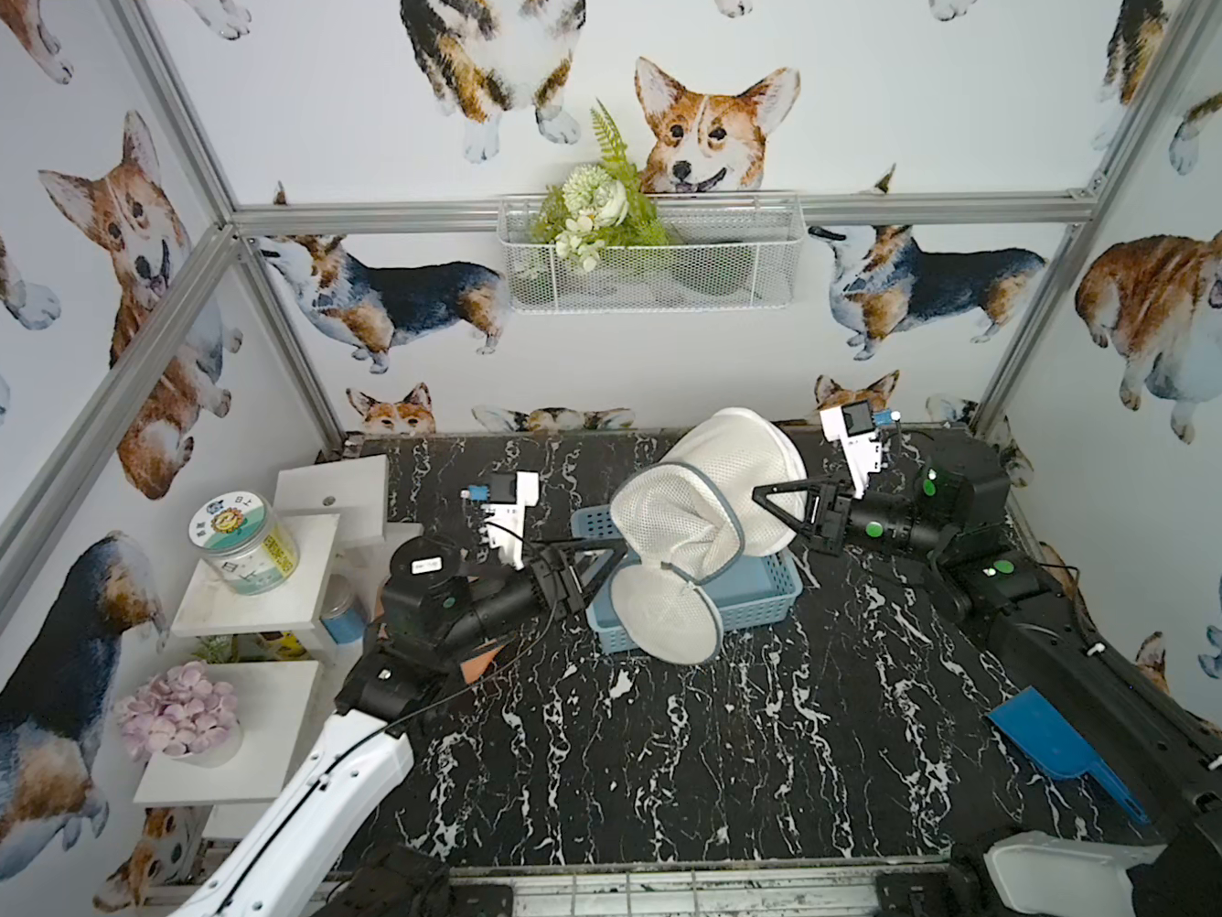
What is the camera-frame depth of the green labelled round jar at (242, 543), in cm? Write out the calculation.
True size ≈ 9.9 cm
Opposite edges: (209, 577), (276, 509)
Apparent size = √((276 - 209)² + (577 - 509)²) = 95 px
Focal length ≈ 680 px
Distance from the camera = focal length · true size / apparent size = 680 · 9.9 / 95 = 70.9 cm
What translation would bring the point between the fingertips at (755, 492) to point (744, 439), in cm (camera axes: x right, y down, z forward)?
-1.4, -5.4, -1.8
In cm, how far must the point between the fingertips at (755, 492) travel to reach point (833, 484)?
8.6
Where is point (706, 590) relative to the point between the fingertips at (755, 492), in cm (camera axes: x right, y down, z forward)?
-4.5, 11.1, 6.1
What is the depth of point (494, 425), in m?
1.27
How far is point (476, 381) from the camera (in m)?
1.19
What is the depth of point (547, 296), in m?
0.91
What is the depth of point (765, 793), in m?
0.84
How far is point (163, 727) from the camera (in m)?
0.63
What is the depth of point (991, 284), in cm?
106.3
